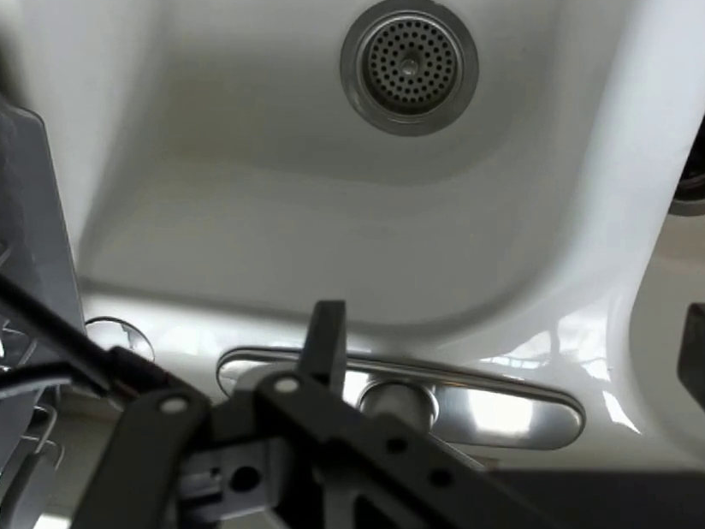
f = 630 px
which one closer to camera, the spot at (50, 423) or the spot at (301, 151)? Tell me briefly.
The spot at (50, 423).
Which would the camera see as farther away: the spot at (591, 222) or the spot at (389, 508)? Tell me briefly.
The spot at (591, 222) is farther.
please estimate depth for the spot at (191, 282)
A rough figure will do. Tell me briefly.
It's about 408 millimeters away.
